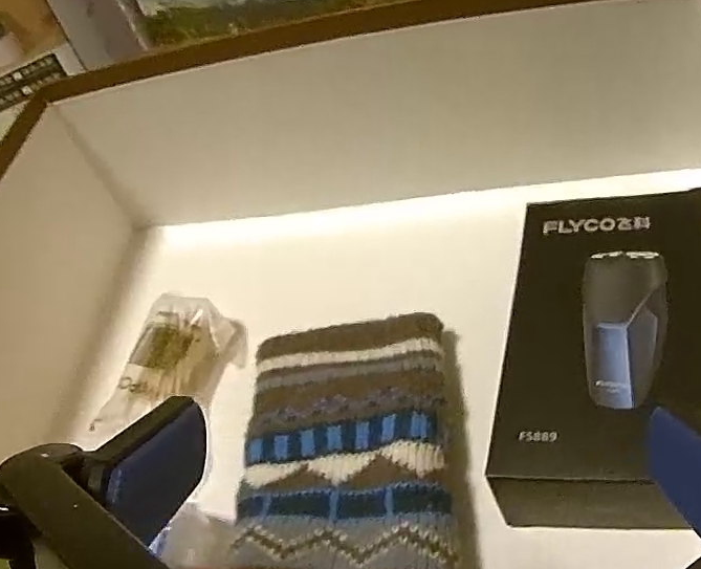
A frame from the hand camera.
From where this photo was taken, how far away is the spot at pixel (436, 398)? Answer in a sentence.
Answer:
The distance from the camera to the spot at pixel (436, 398) is 0.306 metres.
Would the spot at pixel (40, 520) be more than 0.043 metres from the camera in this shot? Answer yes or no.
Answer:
Yes.
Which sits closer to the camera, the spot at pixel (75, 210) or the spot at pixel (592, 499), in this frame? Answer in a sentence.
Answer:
When the spot at pixel (75, 210) and the spot at pixel (592, 499) are compared by distance to the camera, the closer is the spot at pixel (592, 499).
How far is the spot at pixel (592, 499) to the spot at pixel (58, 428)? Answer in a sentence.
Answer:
The estimated distance from the spot at pixel (58, 428) to the spot at pixel (592, 499) is 0.274 metres.
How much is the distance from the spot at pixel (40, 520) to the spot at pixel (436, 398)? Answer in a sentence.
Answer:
The spot at pixel (436, 398) lies at a distance from the spot at pixel (40, 520) of about 0.239 metres.
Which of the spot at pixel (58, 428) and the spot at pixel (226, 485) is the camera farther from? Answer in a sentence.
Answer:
Comparing the spot at pixel (58, 428) with the spot at pixel (226, 485), the object at greater depth is the spot at pixel (58, 428).
